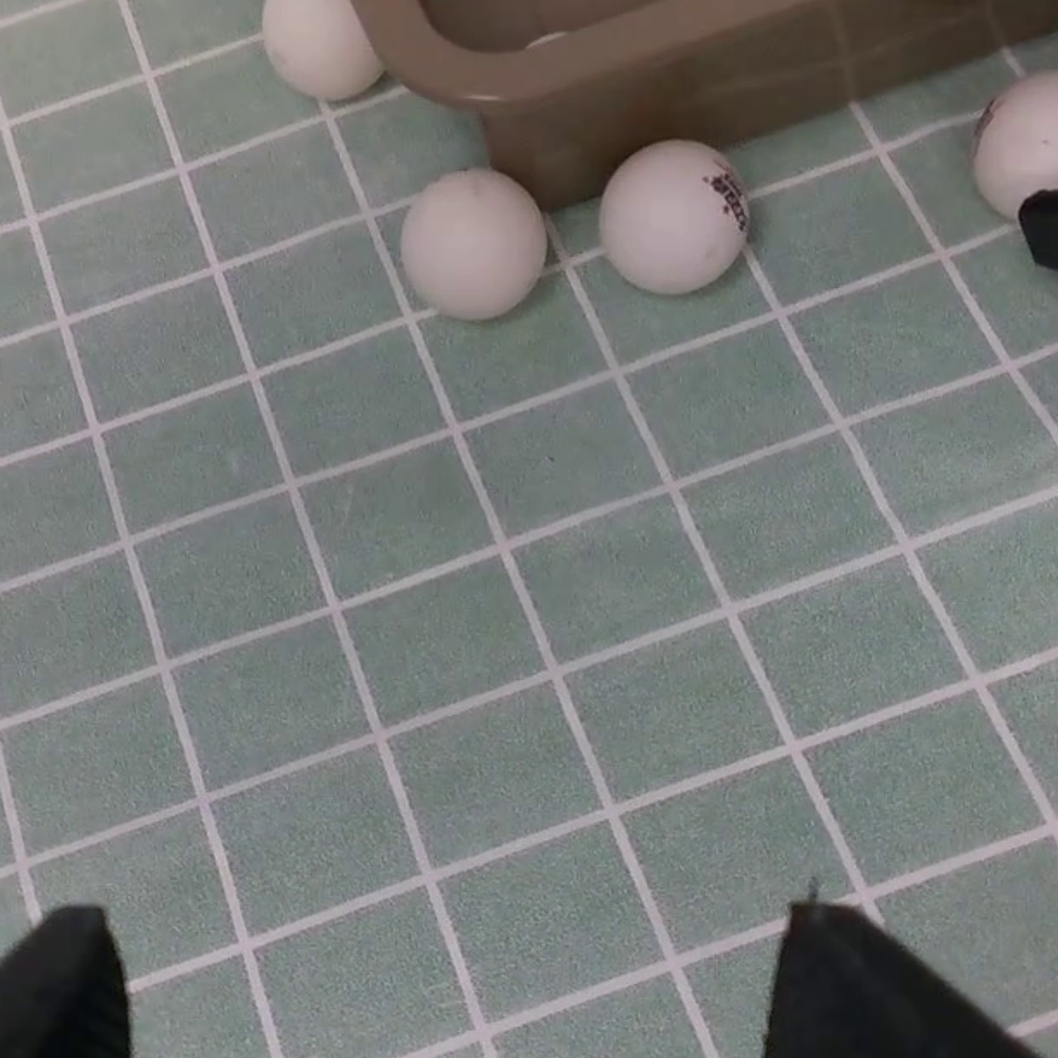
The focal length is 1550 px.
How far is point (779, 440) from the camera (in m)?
0.412
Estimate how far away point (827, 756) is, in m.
0.377
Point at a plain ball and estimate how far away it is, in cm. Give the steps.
Position in the image: (475, 230)
Endpoints: (474, 170), (474, 320)
Size in the image = 320 − 170 = 150 px
Actual size ≈ 3.9 cm
Depth = focal length × actual size / size in the image = 1550 × 3.9 / 150 = 40.3 cm
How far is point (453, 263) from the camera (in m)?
0.410
